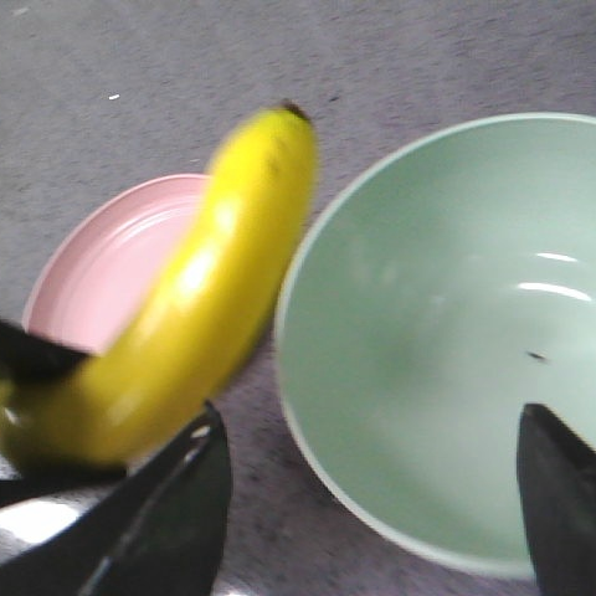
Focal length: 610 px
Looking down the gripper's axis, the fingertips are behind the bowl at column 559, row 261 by 0.207 metres.
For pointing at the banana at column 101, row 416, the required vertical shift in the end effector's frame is down.
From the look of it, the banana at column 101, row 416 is 0.214 metres from the camera.
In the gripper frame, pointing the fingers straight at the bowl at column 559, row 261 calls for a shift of 0.106 metres to the right and 0.031 metres down.
